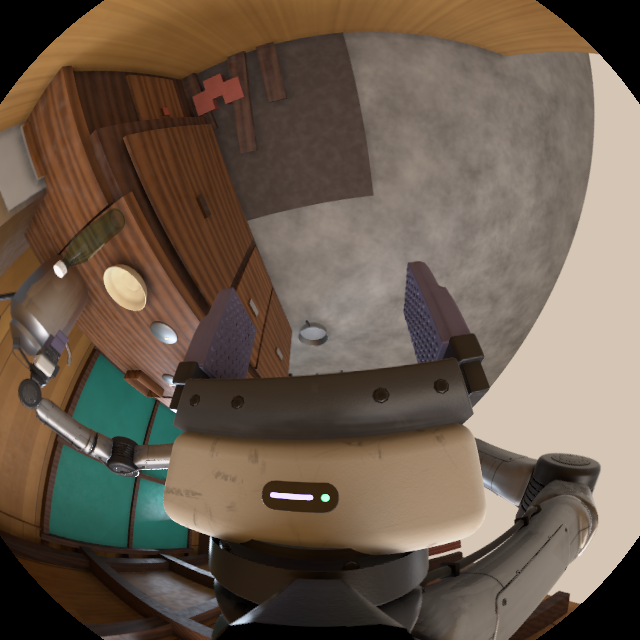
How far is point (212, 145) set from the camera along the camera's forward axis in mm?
830

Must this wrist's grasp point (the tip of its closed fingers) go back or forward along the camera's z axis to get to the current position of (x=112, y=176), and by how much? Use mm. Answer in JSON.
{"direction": "forward", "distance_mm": 230}

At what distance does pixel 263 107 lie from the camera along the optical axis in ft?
2.650

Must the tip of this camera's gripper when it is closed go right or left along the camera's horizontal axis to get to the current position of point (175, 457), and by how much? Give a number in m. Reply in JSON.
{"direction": "left", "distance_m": 0.047}

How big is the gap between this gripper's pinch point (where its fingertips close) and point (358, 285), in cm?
160.6

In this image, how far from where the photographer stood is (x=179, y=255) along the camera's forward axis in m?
0.658

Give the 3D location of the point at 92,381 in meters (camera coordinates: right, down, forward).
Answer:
(-2.273, 0.614, 1.469)

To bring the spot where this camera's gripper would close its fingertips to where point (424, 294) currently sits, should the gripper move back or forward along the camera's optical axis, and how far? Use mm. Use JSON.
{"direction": "back", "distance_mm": 38}

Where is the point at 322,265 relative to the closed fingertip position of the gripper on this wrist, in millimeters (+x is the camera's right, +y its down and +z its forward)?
(16, -362, 1436)

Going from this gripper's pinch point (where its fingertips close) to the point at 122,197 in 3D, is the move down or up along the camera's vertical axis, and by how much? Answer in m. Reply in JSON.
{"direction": "up", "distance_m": 0.301}

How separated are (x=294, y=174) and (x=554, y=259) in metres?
2.428

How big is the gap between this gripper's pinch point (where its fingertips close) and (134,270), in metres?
0.688

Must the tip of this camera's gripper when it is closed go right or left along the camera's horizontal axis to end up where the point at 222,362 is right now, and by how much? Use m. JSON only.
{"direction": "left", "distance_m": 0.048}

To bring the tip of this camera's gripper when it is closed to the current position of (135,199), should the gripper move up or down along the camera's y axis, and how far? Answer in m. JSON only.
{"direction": "up", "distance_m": 0.312}

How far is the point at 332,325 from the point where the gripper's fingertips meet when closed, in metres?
1.881

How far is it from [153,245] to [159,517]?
325.4 centimetres

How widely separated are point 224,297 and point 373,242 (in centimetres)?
145.9

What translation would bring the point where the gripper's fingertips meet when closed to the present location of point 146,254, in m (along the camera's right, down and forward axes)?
(-0.494, -0.174, 0.383)

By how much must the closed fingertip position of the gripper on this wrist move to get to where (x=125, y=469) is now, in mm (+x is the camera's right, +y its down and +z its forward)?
(-524, 414, 244)

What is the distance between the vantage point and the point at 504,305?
182.3 cm
